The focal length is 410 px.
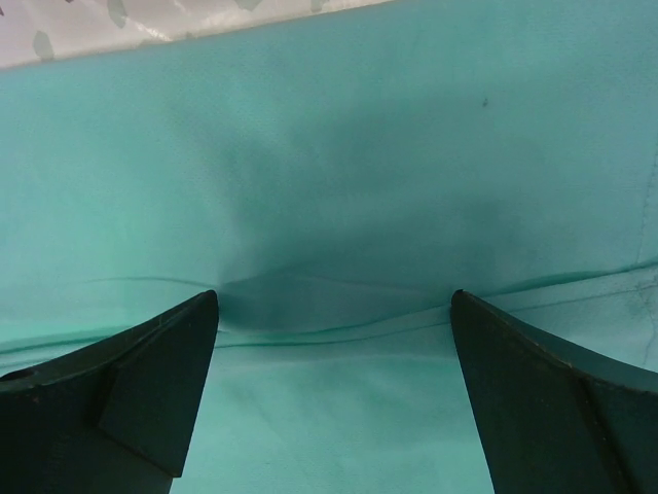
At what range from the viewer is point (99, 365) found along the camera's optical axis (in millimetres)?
79

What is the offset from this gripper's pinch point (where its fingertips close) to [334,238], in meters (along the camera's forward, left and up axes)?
(0.008, 0.000, 0.024)

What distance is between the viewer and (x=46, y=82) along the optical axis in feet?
0.518

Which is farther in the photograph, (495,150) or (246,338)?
(246,338)

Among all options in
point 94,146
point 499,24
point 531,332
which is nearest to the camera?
point 531,332

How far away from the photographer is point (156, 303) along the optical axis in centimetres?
17.8

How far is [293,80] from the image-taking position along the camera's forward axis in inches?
5.68

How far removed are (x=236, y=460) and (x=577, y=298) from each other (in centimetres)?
16.8

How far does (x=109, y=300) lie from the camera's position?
0.181m

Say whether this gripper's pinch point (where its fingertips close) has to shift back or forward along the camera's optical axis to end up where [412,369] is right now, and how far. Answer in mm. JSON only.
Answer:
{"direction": "forward", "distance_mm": 19}

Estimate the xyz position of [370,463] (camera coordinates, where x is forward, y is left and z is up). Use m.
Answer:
(0.184, -0.015, -0.096)

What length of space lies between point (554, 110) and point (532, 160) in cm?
1.7

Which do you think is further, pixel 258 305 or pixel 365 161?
pixel 258 305

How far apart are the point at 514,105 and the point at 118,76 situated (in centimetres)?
14.6

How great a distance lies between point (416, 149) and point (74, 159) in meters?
0.138

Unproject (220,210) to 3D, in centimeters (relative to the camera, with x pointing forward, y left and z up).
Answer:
(16.2, 4.7, 1.7)

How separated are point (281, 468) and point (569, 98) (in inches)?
7.69

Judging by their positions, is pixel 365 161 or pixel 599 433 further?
pixel 365 161

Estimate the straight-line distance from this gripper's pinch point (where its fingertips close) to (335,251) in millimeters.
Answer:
21

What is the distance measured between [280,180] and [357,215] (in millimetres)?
32

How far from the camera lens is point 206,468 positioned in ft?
0.654

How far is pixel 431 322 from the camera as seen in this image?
16.1 centimetres

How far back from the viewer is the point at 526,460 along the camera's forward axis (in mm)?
91

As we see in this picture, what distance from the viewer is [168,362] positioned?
10.5 centimetres

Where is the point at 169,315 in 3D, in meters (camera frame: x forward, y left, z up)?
(0.115, 0.048, -0.018)

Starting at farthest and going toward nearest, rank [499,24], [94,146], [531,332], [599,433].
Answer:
[94,146] → [499,24] → [531,332] → [599,433]

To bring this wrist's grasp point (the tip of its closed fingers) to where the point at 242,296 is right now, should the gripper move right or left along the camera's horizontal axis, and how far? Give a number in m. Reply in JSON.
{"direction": "left", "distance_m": 0.039}
